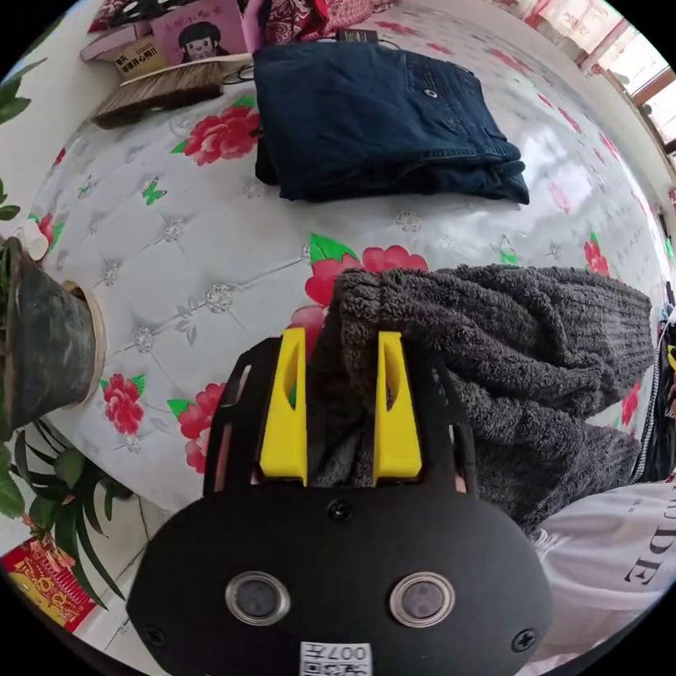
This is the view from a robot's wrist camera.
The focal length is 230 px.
How far is the point at (x=268, y=138) from me, looking through this camera? Answer: Approximately 20.2 cm.
Which is further off, the point at (x=449, y=163) or the point at (x=513, y=258)? Answer: The point at (x=513, y=258).
Tell me how far into the scene the point at (x=440, y=158) sits, measured from the camera. Answer: Approximately 20.3 cm.
Give me the direct distance from the point at (x=513, y=258) to the point at (x=497, y=218). Answer: Approximately 7.1 cm.
distance from camera to the point at (x=243, y=313)? Answer: Approximately 26.2 cm.
distance from camera to the point at (x=444, y=229)? Answer: Approximately 28.4 cm.
quick q: the point at (x=497, y=218) under 70 cm from the cam? Answer: Yes.
Say how far the point at (x=444, y=229) is from the point at (x=243, y=313). Answer: Approximately 28.9 cm.
